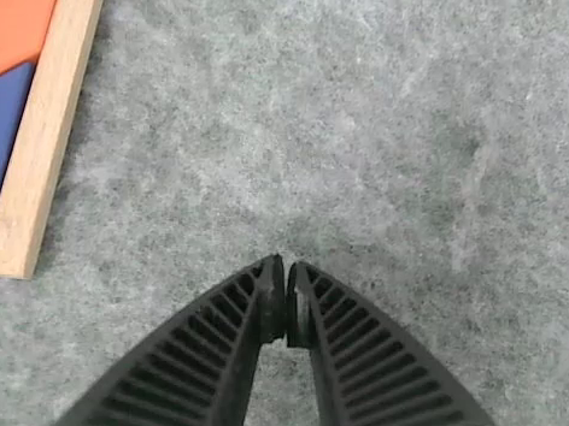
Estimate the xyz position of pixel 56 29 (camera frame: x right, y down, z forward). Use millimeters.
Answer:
(-66, -53, 159)

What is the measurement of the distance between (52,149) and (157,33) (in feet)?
0.16

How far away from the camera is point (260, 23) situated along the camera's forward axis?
0.582 feet

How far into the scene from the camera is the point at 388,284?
167 mm

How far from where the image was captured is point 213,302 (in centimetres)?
11.2

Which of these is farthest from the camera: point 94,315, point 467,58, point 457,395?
point 467,58

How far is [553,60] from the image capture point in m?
0.19

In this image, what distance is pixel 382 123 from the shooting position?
0.18 meters

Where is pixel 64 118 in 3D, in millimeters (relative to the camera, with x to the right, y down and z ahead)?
(-62, -27, 157)

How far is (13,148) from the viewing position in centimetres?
15.4

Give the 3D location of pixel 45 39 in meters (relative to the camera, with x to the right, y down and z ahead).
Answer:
(-0.068, -0.050, 0.158)

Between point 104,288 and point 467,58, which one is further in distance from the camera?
point 467,58

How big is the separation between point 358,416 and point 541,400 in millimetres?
107

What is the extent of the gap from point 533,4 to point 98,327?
181 mm

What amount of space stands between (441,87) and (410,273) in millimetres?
64

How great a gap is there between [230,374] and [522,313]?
112mm

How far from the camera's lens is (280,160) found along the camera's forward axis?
170 millimetres

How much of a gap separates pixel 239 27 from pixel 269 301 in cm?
10.1

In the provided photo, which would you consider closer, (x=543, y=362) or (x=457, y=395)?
(x=457, y=395)

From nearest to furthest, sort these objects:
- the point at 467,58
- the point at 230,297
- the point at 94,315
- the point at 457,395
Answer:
the point at 457,395, the point at 230,297, the point at 94,315, the point at 467,58

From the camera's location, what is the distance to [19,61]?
0.16 m

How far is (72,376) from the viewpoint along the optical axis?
0.15 metres

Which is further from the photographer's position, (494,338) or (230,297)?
(494,338)
